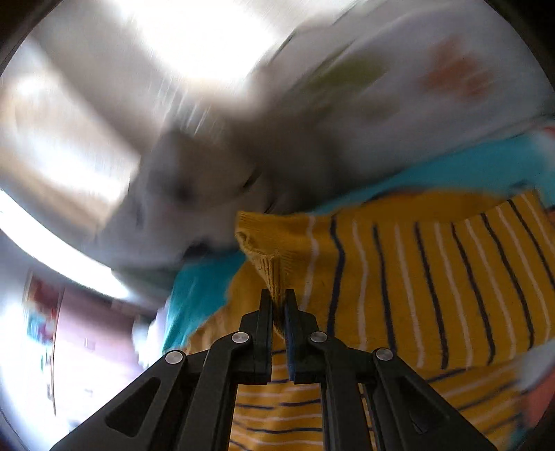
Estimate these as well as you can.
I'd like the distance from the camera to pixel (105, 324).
Roughly 47.5 inches from the viewpoint.
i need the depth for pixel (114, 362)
Its depth is about 44.1 inches.
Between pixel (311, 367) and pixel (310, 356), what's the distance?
Estimated: 0.2 inches.
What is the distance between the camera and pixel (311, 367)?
Estimated at 2.4 inches.
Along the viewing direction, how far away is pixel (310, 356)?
2.6 inches.
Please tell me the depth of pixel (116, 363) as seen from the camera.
It's 44.3 inches away.
